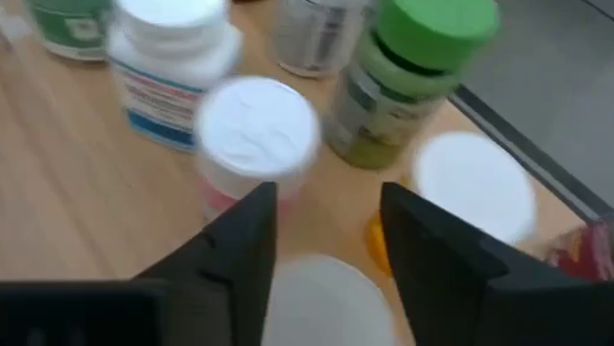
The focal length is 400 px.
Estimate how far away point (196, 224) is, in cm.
18.1
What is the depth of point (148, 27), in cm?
13.7
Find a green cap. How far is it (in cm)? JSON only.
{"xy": [438, 15], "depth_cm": 14.0}
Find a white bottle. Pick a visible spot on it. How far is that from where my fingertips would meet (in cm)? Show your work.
Where the fingertips would meet: at (336, 196), depth ≈ 10.9 cm
White bottle: at (173, 37), depth ≈ 14.0 cm
Ahead = object depth - fingertip depth = 14.0 - 10.9 = 3.1 cm
Right of the fingertips ≈ -5.5 cm
Down from the fingertips ≈ -5.1 cm
Total distance = sqrt(ahead^2 + right^2 + down^2) = sqrt(3.1^2 + (-5.5)^2 + (-5.1)^2) = 8.1 cm
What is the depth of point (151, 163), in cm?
19.3
